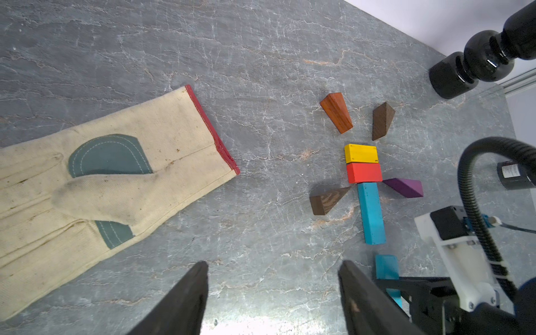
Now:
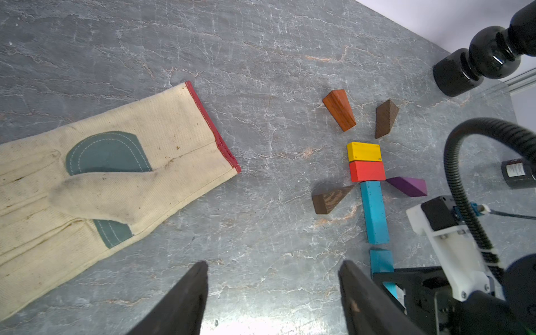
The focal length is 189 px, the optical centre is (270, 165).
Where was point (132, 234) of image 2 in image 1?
[133, 235]
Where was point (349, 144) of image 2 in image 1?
[346, 146]
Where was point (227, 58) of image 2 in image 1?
[227, 62]
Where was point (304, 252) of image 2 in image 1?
[302, 252]
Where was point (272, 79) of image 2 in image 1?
[270, 83]
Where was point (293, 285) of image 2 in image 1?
[291, 285]
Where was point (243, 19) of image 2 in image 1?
[242, 24]
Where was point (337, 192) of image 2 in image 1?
[335, 193]
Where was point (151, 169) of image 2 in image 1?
[151, 171]
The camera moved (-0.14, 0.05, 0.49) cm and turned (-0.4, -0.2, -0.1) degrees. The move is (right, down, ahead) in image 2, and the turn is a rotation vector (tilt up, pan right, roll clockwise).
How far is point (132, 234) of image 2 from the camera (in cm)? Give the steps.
Same point in image 1: (133, 235)
Lens distortion: small
Without the rotation = (133, 235) rotated by (0.4, 0.2, 0.1) degrees = (134, 233)
Shift in x = 134 − 132 = 2 px, too small to triangulate
Depth by eye ≈ 19.3 cm
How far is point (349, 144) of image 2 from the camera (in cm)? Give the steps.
Same point in image 1: (346, 146)
Lens distortion: small
Without the rotation = (346, 146) rotated by (0.4, 0.2, 0.1) degrees = (347, 145)
Shift in x = 347 − 349 = -2 px, too small to triangulate
Depth by eye ≈ 31.7 cm
